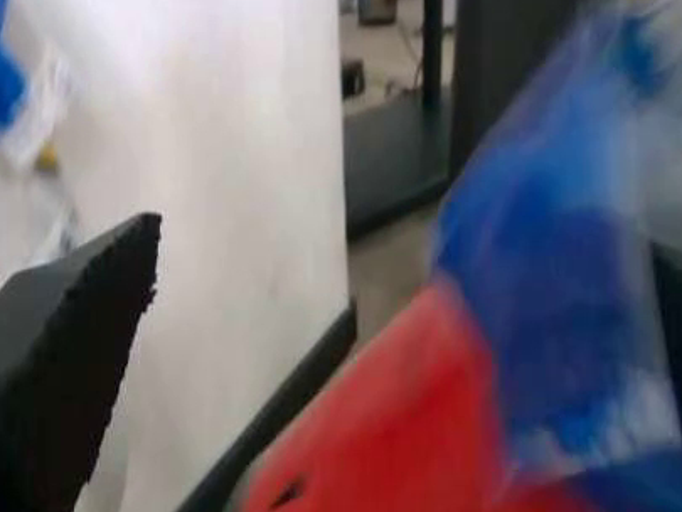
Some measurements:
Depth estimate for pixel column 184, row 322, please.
about 52.0cm
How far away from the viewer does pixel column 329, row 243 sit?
about 74.9cm
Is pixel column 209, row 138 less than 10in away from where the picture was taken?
nope
